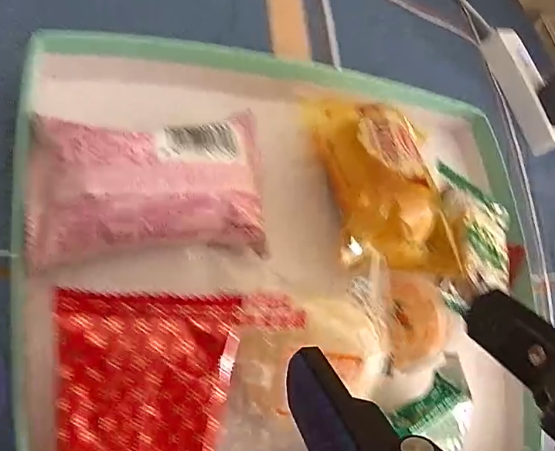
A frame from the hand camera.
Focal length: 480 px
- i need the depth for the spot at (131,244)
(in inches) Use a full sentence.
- Seen from the camera, the spot at (131,244) lies at a depth of 6.7 inches.
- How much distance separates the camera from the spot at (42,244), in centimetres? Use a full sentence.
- The camera is separated from the spot at (42,244) by 15.0 centimetres.
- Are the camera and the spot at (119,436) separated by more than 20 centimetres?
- No.
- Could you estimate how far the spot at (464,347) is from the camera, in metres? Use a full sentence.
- Measured from the camera, the spot at (464,347) is 0.271 metres away.
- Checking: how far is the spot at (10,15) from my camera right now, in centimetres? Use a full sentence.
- From where the picture was taken, the spot at (10,15) is about 19.5 centimetres away.
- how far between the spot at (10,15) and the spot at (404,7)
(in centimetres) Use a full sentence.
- distance from the spot at (10,15) to the spot at (404,7) is roughly 30.3 centimetres
